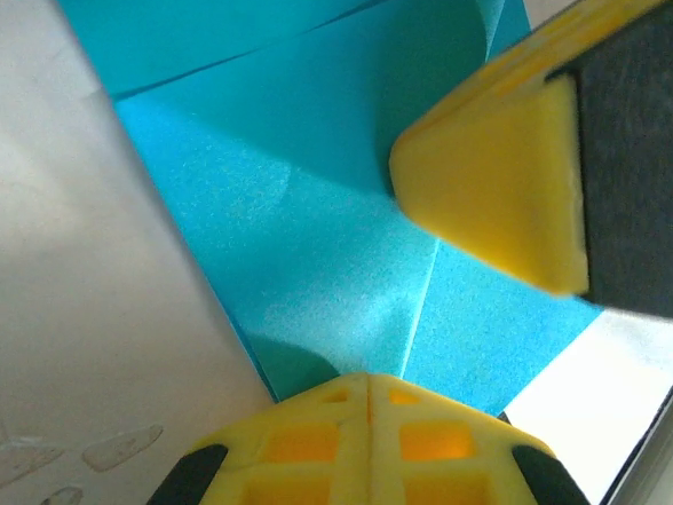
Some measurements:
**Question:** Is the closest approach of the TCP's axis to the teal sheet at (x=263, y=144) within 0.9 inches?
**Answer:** No.

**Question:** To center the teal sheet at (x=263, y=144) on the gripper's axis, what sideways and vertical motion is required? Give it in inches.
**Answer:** 0.7 inches left; 2.0 inches up.

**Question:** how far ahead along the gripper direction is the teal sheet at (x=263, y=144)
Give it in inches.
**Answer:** Approx. 0.3 inches.

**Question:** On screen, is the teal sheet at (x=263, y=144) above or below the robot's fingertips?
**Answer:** Above.

